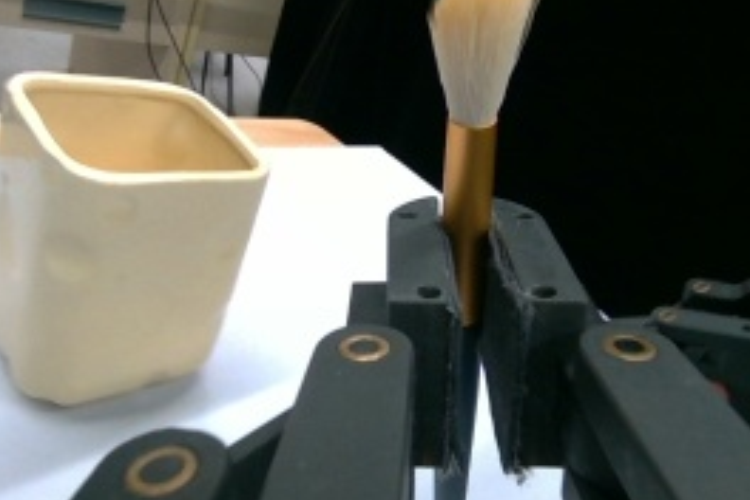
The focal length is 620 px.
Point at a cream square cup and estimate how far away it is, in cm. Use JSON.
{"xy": [86, 325], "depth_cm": 21.8}
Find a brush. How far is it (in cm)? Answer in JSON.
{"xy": [495, 38], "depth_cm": 8.6}
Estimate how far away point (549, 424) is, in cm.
8.2
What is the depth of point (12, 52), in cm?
192.8
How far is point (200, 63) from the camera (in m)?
1.736
